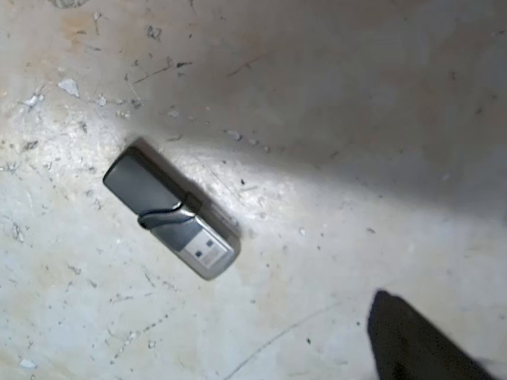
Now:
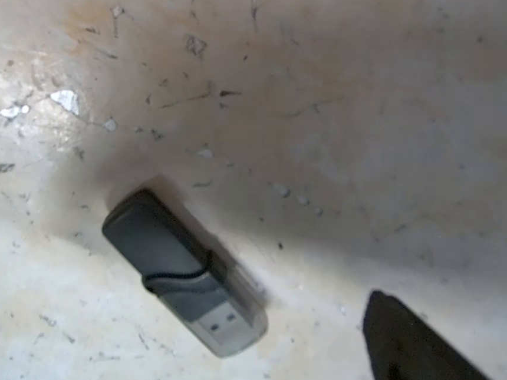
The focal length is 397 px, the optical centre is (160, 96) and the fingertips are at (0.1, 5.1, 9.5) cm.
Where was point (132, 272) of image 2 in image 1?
[131, 216]
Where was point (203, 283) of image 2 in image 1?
[182, 214]
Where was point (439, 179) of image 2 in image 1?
[355, 110]
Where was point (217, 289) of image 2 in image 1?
[195, 219]
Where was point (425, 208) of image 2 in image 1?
[350, 135]
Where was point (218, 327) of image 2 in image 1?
[201, 253]
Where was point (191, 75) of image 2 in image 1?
[154, 54]
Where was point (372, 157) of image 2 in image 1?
[299, 99]
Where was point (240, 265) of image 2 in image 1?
[214, 203]
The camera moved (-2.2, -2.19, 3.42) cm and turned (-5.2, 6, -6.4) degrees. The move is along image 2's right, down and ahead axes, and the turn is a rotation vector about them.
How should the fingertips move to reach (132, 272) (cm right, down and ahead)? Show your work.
In image 1: (131, 216)
Lens distortion: small
Corrected for the turn = (131, 216) rotated by (5.2, -6, 6.4) degrees = (79, 173)
Parallax in y = 173 - 272 = -99 px
Pixels from centre = 173 - 96 = 77 px
Depth = (focal length × move down - pixels from centre × move ahead) / parallax = (397 × (-2.19) - 77 × 3.42) / (-99) = (-869.43 - 263.34) / (-99) = -1132.77 / (-99) = 11.4 cm
Right of the camera ≈ -0.8 cm
Down from the camera ≈ 4.7 cm
Offset = (right, down, depth) - fingertips = (-0.8, 4.7, 11.4) - (0.1, 5.1, 9.5) = (-0.9, -0.4, 1.9) cm
Would closing now pinch that exact spot? no
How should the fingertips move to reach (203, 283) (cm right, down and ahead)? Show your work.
In image 1: (182, 214)
Lens distortion: small
Corrected for the turn = (182, 214) rotated by (5.2, -6, 6.4) degrees = (129, 175)
Parallax in y = 175 - 283 = -108 px
Pixels from centre = 175 - 96 = 79 px
Depth = (focal length × move down - pixels from centre × move ahead) / parallax = (397 × (-2.19) - 79 × 3.42) / (-108) = (-869.43 - 270.18) / (-108) = -1139.61 / (-108) = 10.6 cm
Right of the camera ≈ 1.1 cm
Down from the camera ≈ 4.7 cm
Offset = (right, down, depth) - fingertips = (1.1, 4.7, 10.6) - (0.1, 5.1, 9.5) = (1.0, -0.4, 1.1) cm
Would closing now pinch that exact spot? maybe
